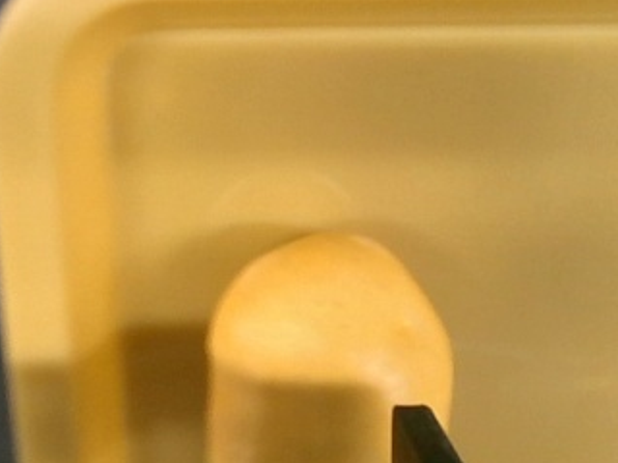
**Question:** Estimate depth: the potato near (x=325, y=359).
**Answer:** About 6.9in.

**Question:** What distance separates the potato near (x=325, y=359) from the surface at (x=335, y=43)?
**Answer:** Straight line: 3.1in.

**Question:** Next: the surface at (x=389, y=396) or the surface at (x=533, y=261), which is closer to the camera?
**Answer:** The surface at (x=389, y=396) is in front.

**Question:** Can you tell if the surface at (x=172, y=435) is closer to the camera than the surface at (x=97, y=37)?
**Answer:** no

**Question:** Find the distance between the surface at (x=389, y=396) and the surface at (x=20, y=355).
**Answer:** They're about 3.5in apart.

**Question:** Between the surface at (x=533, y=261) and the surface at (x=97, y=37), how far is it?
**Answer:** Roughly 5.3in in a straight line.

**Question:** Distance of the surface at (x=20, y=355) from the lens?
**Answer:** About 7.0in.

